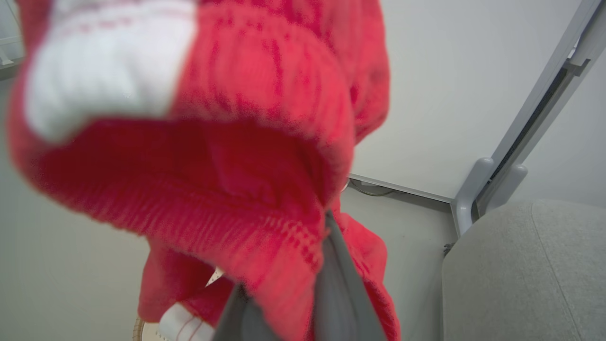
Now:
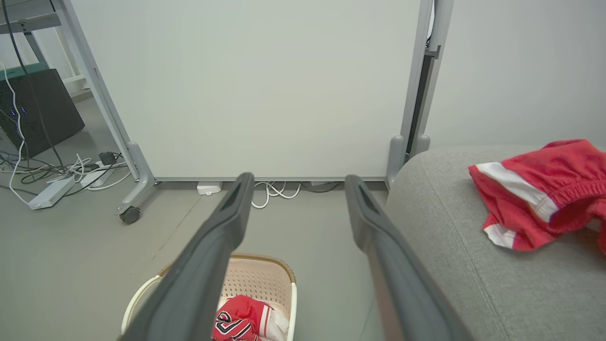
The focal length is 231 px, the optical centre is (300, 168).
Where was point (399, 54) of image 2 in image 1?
[529, 59]
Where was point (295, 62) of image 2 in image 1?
[388, 43]
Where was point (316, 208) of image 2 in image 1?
[362, 213]
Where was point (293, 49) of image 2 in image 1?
[391, 27]
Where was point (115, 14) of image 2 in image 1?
out of view
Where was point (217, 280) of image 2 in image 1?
on the gripper
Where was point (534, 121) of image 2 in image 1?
out of view
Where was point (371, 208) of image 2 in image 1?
on the gripper
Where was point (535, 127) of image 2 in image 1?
out of view
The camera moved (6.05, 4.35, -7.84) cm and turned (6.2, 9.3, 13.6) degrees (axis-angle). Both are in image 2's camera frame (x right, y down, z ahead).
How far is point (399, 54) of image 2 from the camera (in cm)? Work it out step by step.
Match in image 1: (529, 59)
Lens distortion: too large to triangulate
Depth by eye ≈ 60.7 cm
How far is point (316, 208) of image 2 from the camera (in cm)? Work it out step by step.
Match in image 1: (362, 213)
Lens distortion: small
Without the rotation = (362, 213) rotated by (-6.2, -9.3, -13.6) degrees = (336, 226)
Parallax in x = 336 - 316 = 20 px
Pixels from centre = 336 - 300 = 36 px
Depth = (focal length × move right - pixels from centre × move ahead) / parallax = (231 × 6.05 - 36 × (-7.84)) / 20 = (1397.55 - (-282.24)) / 20 = 1679.79 / 20 = 84.0 cm
